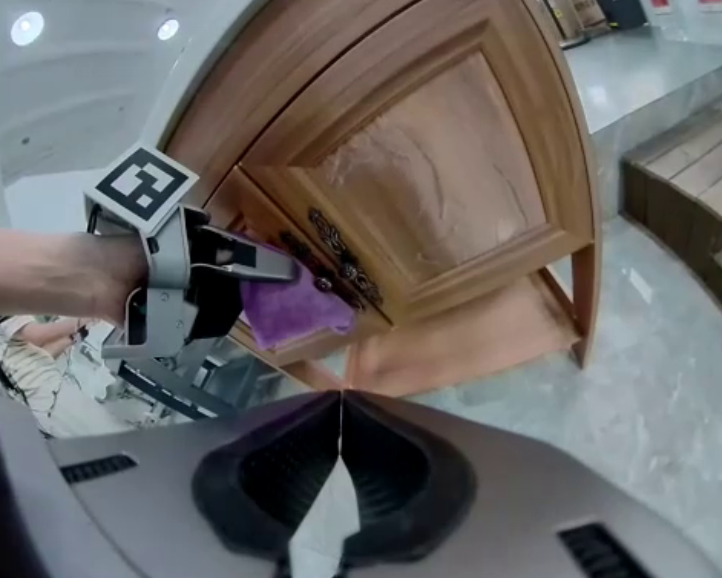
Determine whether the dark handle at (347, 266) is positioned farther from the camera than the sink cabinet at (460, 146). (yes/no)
yes
